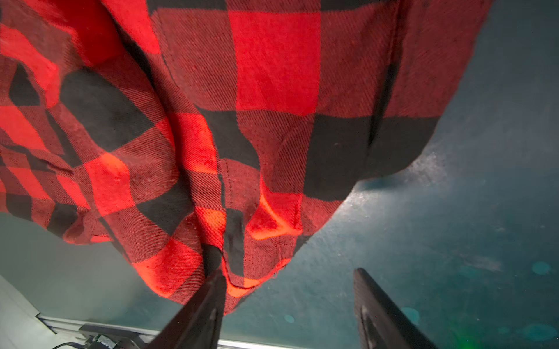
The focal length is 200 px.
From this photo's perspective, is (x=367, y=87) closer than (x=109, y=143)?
Yes

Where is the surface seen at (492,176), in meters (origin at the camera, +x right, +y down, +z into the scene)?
(0.108, 0.003, 0.101)

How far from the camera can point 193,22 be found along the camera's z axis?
0.279 feet

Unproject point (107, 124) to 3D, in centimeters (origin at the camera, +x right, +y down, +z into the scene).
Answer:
(-10.2, -2.5, 11.4)

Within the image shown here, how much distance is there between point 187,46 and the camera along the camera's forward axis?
0.293 feet

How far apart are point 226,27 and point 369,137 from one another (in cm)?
7.8

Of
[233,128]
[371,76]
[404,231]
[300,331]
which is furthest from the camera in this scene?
[300,331]

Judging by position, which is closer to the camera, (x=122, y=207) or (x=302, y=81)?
(x=302, y=81)

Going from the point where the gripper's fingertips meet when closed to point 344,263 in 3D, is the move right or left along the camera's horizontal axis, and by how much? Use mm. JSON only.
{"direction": "right", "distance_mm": 49}

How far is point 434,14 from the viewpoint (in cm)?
7.1

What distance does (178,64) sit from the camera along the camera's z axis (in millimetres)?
94

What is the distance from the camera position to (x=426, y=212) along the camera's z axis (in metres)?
0.12

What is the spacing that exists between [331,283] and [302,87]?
0.498ft

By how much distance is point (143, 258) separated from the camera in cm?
14.4

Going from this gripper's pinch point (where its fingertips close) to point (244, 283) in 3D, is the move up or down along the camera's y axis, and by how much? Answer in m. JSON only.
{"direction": "down", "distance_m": 0.026}

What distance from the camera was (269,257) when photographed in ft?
0.42

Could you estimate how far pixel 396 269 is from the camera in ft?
0.46

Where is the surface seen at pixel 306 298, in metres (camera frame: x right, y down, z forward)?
(0.023, 0.114, 0.184)

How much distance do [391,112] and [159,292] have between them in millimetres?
198

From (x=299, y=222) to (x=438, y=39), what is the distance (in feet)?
0.31

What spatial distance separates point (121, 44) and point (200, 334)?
0.489ft

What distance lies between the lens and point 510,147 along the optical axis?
0.309 ft

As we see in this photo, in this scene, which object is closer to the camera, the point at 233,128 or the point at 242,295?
the point at 233,128

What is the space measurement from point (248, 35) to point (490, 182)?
138 millimetres

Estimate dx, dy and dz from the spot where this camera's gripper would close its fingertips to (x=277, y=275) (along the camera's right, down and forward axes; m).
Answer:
(-0.003, 0.042, 0.088)

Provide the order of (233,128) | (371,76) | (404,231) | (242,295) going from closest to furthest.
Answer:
(371,76) → (233,128) → (404,231) → (242,295)

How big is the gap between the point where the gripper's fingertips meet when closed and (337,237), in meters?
0.07
